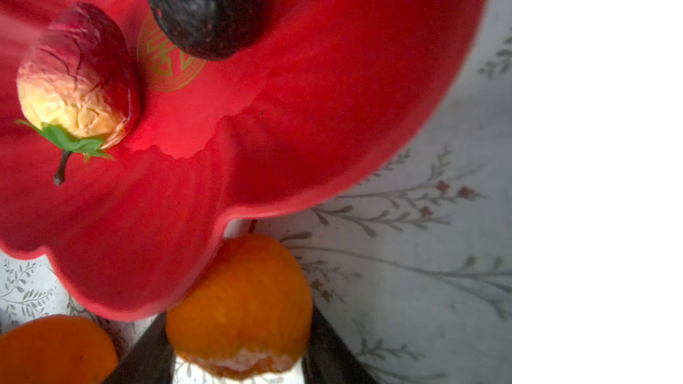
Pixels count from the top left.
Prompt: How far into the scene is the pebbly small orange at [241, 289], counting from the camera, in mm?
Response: Approx. 66 millimeters

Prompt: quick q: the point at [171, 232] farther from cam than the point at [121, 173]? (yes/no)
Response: No

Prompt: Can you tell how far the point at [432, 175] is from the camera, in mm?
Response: Approx. 86 millimeters

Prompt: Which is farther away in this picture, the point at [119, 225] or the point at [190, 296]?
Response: The point at [119, 225]

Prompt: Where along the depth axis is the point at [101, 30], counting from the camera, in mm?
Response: Approx. 103 millimeters

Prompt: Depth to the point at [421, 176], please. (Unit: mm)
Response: Approx. 87 millimeters

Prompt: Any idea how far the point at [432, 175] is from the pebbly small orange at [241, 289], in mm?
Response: Approx. 80 millimeters

